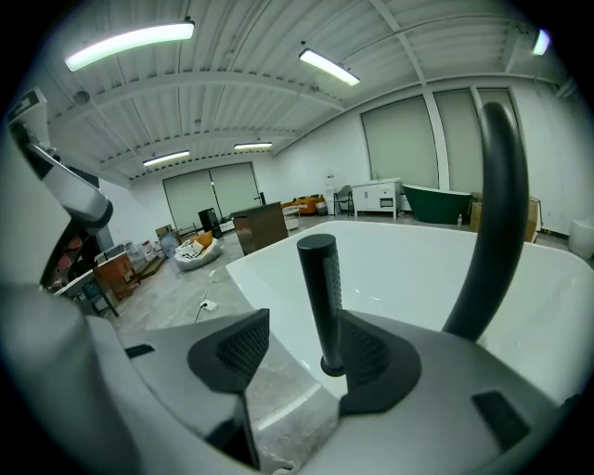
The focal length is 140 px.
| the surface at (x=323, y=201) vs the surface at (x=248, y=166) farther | surface at (x=248, y=166) |
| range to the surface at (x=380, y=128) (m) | 2.49 |
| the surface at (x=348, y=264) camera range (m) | 0.85 |
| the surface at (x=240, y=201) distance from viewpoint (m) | 5.26 |
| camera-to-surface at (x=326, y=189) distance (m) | 3.97 |
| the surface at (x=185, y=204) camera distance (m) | 4.07 |
